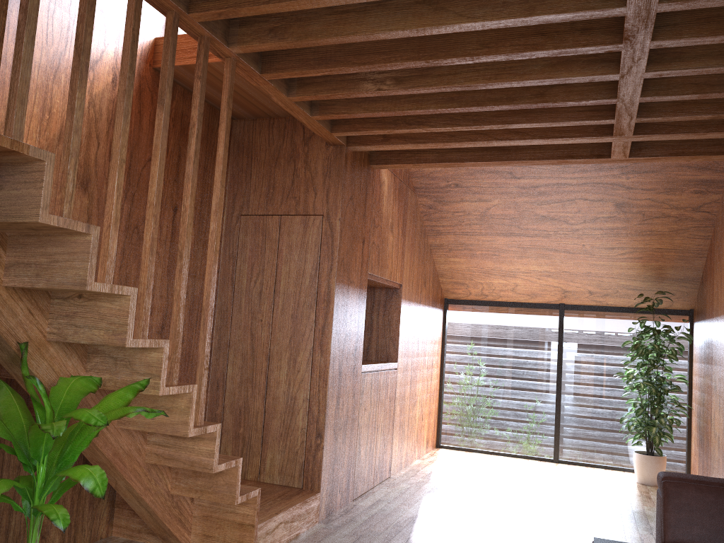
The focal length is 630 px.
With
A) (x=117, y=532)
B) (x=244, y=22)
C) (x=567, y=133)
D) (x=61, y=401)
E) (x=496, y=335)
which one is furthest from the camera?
(x=496, y=335)

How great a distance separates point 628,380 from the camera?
208 inches

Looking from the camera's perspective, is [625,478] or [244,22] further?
[625,478]

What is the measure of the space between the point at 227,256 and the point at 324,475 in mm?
1525

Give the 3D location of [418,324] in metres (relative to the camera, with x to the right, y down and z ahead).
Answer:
(0.42, 0.45, 5.69)

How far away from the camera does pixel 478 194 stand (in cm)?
531

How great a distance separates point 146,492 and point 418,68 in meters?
2.30

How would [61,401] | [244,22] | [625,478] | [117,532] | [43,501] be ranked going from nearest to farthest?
[43,501] → [61,401] → [244,22] → [117,532] → [625,478]

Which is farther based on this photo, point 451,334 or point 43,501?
point 451,334

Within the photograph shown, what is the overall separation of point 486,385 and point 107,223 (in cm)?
499

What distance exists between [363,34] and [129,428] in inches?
72.6

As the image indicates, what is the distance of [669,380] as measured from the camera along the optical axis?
5901 mm

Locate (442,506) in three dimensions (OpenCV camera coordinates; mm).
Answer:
(480, 1570, 4253)

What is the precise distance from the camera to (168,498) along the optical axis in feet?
9.62

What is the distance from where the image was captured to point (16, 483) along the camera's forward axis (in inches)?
71.8

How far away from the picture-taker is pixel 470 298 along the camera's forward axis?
6.56m

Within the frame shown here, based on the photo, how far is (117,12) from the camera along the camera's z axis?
3178mm

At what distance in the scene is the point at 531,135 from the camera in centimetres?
357

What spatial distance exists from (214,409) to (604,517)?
8.88 feet

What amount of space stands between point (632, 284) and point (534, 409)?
1.55 m

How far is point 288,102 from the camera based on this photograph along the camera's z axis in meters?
3.25

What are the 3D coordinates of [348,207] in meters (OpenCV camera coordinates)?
(-0.15, -0.43, 4.01)

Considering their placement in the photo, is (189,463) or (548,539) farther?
(548,539)
